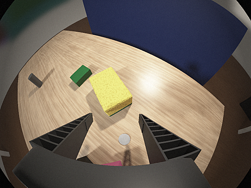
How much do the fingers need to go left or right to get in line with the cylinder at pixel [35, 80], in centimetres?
Left: 30.3 cm
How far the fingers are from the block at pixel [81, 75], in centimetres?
15.7 cm
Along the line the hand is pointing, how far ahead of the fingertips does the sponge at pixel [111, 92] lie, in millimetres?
45 mm
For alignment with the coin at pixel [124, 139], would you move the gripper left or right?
Right
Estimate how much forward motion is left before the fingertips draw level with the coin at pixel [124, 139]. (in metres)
0.020 m
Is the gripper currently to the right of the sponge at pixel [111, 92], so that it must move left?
Yes
